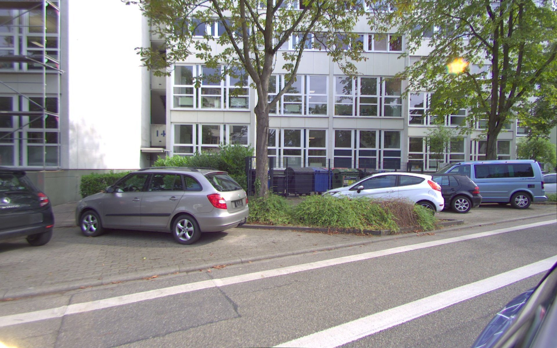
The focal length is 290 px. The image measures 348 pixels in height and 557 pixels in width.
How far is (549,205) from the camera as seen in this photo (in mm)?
12308

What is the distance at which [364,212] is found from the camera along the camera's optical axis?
7.26 meters

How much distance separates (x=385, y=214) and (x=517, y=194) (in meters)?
8.42

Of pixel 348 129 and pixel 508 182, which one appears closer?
pixel 508 182

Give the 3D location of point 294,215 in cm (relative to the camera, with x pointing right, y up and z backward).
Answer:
(53, -114, -768)

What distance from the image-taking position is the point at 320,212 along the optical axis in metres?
7.48

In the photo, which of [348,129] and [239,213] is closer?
[239,213]

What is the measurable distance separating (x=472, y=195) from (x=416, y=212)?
4.76 m

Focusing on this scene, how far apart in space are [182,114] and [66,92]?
748cm

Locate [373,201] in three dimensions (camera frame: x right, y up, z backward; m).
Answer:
(2.63, -0.80, -7.65)

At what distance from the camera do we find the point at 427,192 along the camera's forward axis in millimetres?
8796

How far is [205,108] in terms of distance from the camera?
18.7m

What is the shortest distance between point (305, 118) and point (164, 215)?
52.1ft

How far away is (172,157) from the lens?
16.8m

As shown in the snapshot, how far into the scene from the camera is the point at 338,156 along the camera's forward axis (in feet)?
67.8

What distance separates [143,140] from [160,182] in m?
13.8

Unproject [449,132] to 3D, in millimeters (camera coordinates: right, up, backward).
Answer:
(13313, 2839, -21949)

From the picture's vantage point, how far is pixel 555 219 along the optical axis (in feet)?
28.8

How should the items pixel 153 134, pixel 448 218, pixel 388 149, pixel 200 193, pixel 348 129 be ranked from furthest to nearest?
pixel 348 129, pixel 388 149, pixel 153 134, pixel 448 218, pixel 200 193

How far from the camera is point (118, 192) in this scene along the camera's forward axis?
6262 mm

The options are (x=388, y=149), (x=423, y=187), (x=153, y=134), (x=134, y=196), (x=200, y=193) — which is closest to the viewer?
(x=200, y=193)

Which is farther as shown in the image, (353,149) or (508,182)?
(353,149)

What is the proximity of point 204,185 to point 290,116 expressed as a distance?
15.4m
